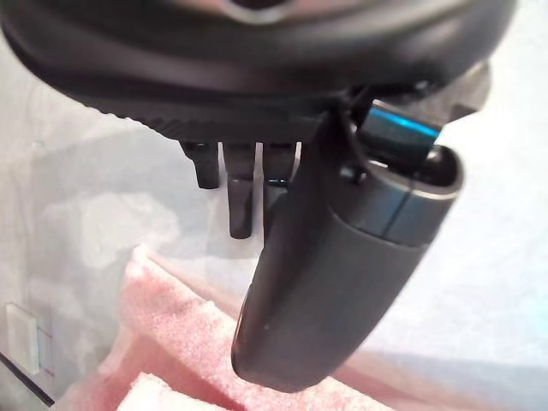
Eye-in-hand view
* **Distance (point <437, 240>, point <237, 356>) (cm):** 12
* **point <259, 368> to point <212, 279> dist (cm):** 13
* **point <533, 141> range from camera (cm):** 12
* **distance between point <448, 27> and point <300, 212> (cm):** 4
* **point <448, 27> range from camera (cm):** 4
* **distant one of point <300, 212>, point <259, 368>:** point <259, 368>
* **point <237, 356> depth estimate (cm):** 10
